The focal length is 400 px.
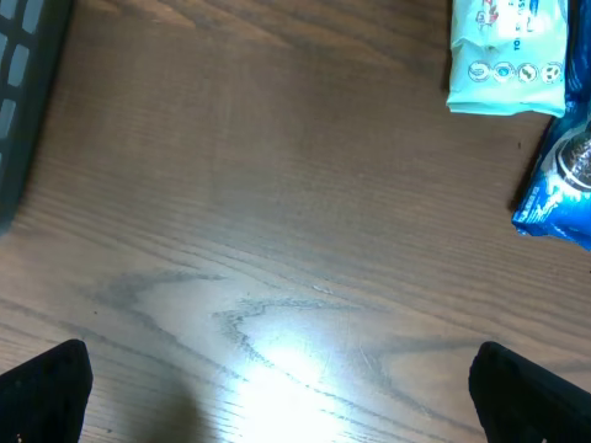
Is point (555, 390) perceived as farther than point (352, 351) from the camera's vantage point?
No

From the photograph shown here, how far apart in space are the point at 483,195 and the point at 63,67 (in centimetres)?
33.6

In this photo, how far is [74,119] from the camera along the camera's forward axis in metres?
0.301

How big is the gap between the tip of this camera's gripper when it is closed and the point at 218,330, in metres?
0.228

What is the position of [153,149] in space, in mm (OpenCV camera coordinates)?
(-110, -55, 303)

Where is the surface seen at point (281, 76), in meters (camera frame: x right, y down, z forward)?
(-0.011, -0.109, 0.302)

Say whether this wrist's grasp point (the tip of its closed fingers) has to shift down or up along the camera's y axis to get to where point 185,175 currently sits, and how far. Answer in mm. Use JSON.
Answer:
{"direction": "up", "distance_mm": 69}

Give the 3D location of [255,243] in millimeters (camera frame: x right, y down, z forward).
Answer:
(-31, 17, 308)

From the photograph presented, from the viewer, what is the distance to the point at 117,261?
0.307 metres

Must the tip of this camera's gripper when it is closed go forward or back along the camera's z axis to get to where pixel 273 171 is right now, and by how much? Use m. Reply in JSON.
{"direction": "forward", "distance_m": 0.210}

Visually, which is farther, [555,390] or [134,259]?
[134,259]

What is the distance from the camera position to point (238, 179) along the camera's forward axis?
12.01 inches

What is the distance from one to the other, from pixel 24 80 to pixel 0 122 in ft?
0.113

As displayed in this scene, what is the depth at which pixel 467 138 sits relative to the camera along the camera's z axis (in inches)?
12.03

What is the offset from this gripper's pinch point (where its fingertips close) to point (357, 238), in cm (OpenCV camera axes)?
(5.2, -2.1, 21.3)

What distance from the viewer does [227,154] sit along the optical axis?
304mm

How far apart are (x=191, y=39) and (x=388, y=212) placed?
0.652 feet

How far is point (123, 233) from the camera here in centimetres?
30.6

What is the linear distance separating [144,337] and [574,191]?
326mm

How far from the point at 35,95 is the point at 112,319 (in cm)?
17.8

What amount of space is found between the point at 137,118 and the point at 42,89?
0.232ft

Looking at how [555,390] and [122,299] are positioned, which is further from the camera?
[122,299]

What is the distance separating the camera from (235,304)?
31.0cm

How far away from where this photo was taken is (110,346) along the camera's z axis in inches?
12.21

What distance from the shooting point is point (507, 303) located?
0.311 metres
